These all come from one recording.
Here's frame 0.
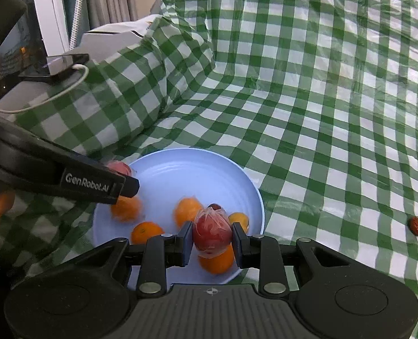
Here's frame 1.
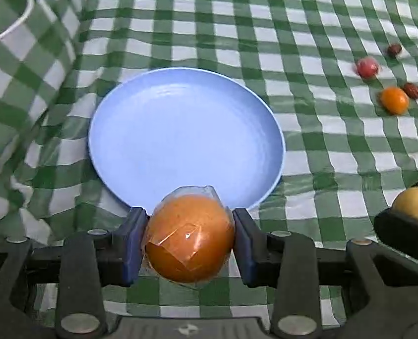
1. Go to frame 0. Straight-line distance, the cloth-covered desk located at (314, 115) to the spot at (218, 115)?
About 19.6 centimetres.
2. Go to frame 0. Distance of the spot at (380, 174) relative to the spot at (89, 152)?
About 45.6 centimetres.
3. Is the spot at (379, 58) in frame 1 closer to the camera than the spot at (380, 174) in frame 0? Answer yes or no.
No.
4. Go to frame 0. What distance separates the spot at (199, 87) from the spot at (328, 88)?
About 29.8 centimetres.
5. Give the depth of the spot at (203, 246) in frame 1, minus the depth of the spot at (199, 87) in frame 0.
-35.0 centimetres.
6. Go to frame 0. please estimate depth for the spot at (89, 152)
About 25.3 centimetres.
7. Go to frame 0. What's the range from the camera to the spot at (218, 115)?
About 39.1 centimetres.
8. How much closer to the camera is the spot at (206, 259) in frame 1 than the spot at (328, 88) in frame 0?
26.8 centimetres.
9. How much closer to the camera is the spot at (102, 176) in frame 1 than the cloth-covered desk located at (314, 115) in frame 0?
5.4 centimetres.
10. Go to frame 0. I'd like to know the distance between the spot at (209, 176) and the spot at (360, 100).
About 38.2 centimetres.
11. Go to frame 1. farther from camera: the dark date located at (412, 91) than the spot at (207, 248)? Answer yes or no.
Yes.
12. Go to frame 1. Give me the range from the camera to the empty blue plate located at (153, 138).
About 38.3 centimetres.
